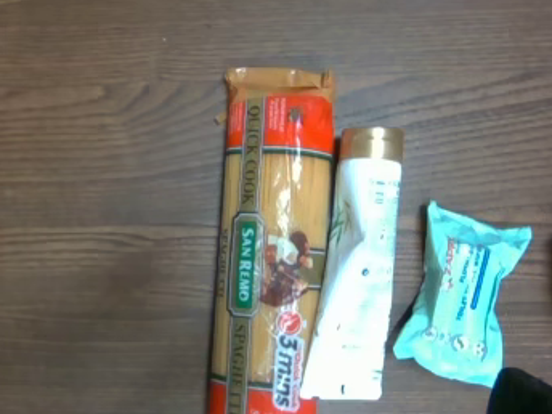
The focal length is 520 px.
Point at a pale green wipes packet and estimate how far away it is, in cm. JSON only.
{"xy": [451, 339], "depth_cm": 39.6}
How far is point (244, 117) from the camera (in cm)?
42.3
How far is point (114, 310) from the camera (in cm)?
44.2
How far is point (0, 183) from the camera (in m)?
0.455
